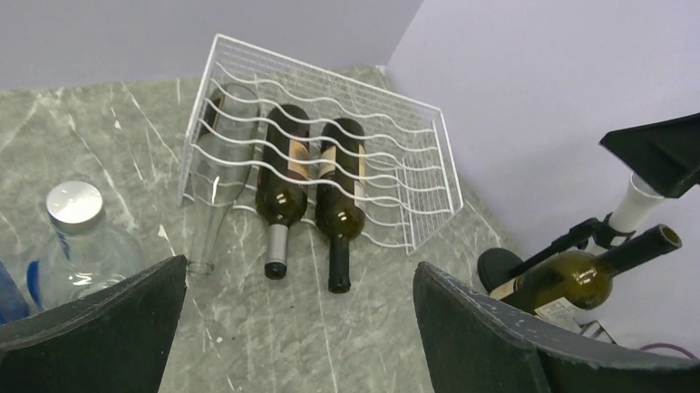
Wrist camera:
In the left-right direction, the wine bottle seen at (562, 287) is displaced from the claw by 30.2 cm right.
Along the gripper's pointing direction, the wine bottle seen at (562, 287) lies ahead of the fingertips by 15.3 cm.
